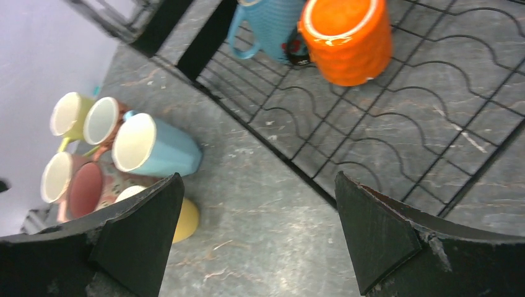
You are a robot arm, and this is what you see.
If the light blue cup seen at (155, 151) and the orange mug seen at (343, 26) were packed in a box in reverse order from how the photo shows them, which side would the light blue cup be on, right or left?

right

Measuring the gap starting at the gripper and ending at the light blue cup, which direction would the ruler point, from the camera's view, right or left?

left

